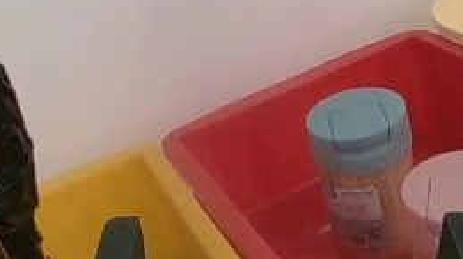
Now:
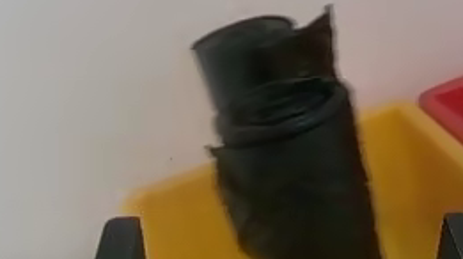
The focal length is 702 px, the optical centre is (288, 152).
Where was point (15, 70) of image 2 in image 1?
out of view
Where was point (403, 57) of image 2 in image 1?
[153, 94]
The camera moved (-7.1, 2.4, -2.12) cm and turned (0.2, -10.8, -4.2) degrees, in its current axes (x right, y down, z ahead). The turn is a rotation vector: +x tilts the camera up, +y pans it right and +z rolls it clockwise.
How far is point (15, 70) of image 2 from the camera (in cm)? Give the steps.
Match in image 1: out of view, so can't triangulate
Depth ≈ 37.4 cm
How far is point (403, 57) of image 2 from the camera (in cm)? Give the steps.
Match in image 1: (153, 94)
Lens distortion: small
Without the rotation = (153, 94) rotated by (-0.2, 10.8, 4.2) degrees = (291, 93)
Parallax in x = 291 - 403 = -112 px
Pixels from centre = 291 - 288 = 3 px
Depth = (focal length · move right - pixels from centre · move ahead) / parallax = (702 · (-7.1) - 3 · (-2.12)) / (-112) = (-4984.2 - (-6.36)) / (-112) = -4977.84 / (-112) = 44.4 cm
